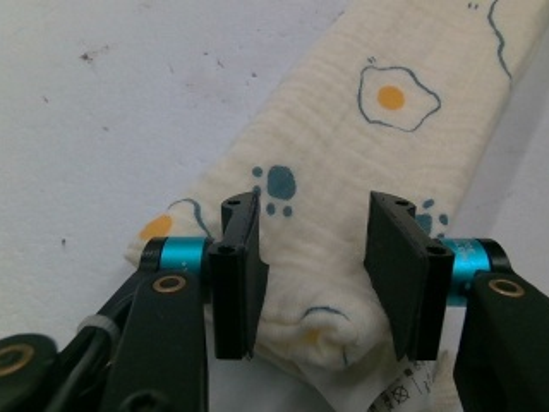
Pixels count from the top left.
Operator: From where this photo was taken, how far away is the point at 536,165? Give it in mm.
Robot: Its depth is about 138 millimetres.
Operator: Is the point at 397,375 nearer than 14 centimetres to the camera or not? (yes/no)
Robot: Yes
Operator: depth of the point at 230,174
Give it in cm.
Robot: About 11.7 centimetres.
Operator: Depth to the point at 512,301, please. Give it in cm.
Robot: Roughly 6.4 centimetres.
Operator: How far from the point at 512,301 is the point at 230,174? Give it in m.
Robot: Around 0.081 metres, point to point.
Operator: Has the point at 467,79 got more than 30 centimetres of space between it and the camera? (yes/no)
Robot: No
